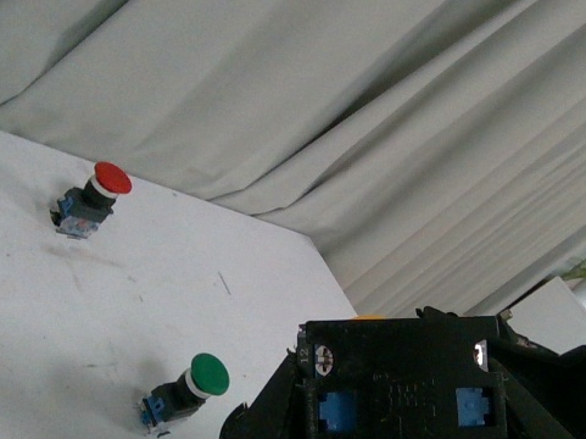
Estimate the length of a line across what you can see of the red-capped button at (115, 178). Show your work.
Actual size ~ 3.1 cm
Endpoints: (96, 178), (128, 178)
Size in pixels = 128 - 96 = 32 px
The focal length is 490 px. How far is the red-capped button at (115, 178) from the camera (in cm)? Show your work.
Depth = focal length * actual size / size in pixels = 490 * 3.1 / 32 = 47.5 cm
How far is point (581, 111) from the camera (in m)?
1.000
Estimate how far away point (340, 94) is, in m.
0.676
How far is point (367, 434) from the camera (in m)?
0.078
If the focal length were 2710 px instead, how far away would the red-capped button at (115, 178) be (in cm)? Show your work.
Depth = focal length * actual size / size in pixels = 2710 * 3.1 / 32 = 262.5 cm
